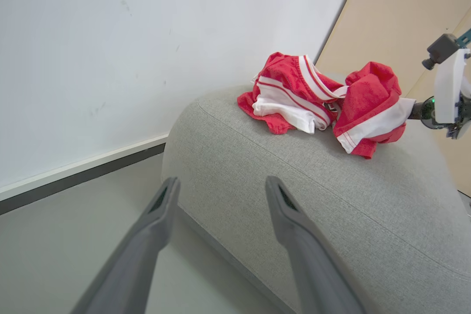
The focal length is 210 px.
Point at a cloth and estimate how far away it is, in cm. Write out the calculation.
Location: (297, 99)
Edge pixels: (256, 79), (405, 119)
Apparent size = √((405 - 256)² + (119 - 79)²) = 154 px
Actual size ≈ 23.0 cm
Depth = focal length · actual size / apparent size = 210 · 23.0 / 154 = 31.4 cm
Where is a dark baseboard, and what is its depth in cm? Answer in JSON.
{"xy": [2, 207], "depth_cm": 44.0}
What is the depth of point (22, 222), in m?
0.45
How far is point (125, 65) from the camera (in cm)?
48.7
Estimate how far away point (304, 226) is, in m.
0.07
